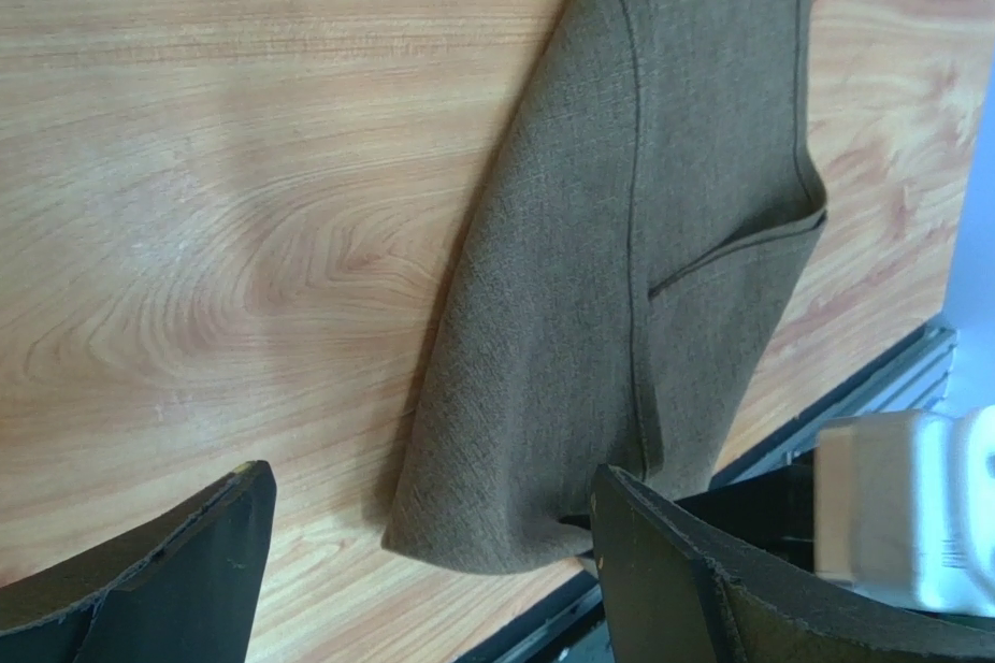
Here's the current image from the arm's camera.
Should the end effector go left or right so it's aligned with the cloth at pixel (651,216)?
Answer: Right, as far as I can tell.
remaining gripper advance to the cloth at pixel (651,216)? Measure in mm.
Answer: Estimated 169 mm.
